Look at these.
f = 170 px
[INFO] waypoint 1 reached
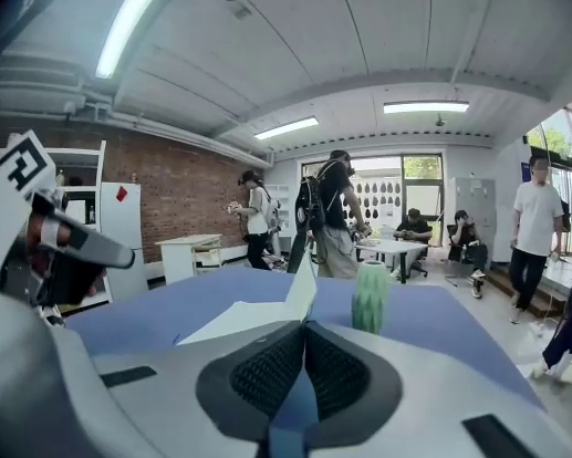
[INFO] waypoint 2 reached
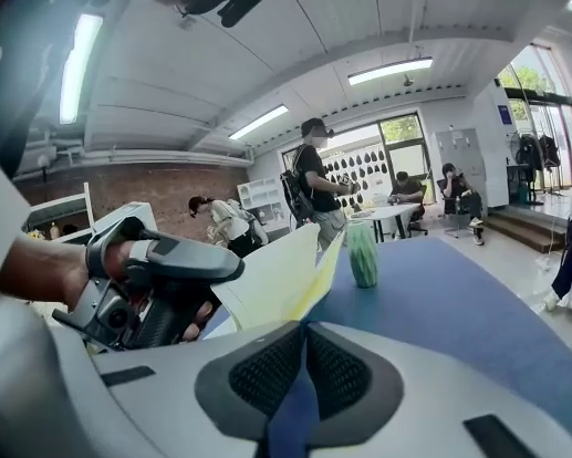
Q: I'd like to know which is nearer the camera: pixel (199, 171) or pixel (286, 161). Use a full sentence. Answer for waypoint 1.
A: Comparing pixel (199, 171) with pixel (286, 161), the nearer to the camera is pixel (199, 171).
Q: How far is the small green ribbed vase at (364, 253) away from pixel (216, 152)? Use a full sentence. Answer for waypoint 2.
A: The distance of the small green ribbed vase at (364, 253) from pixel (216, 152) is about 5.07 meters.
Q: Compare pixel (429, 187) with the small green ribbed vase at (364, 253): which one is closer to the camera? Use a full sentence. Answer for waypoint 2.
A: Pixel (429, 187) and the small green ribbed vase at (364, 253) differ in depth, and the closer of them is the small green ribbed vase at (364, 253).
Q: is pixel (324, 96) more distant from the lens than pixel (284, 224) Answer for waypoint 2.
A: nope
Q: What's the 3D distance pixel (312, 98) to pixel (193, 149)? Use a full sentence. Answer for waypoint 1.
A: The direct distance between pixel (312, 98) and pixel (193, 149) works out to 2.66 meters.
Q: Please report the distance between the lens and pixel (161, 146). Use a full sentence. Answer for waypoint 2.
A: The distance from the camera to pixel (161, 146) comes out to 3.08 meters.
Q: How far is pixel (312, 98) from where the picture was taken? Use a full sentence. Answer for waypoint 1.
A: The depth of pixel (312, 98) is 2.16 meters.
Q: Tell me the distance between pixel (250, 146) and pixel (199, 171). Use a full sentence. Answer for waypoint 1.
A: Measured point to point, pixel (250, 146) and pixel (199, 171) are 1.66 meters apart.
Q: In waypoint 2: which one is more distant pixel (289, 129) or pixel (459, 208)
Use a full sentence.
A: Of pixel (289, 129) and pixel (459, 208), the more distant from the viewpoint is pixel (289, 129).
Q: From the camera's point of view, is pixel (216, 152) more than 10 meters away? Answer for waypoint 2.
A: nope
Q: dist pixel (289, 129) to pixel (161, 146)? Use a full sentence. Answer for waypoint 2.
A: The 3D distance between pixel (289, 129) and pixel (161, 146) comes to 3.06 meters.
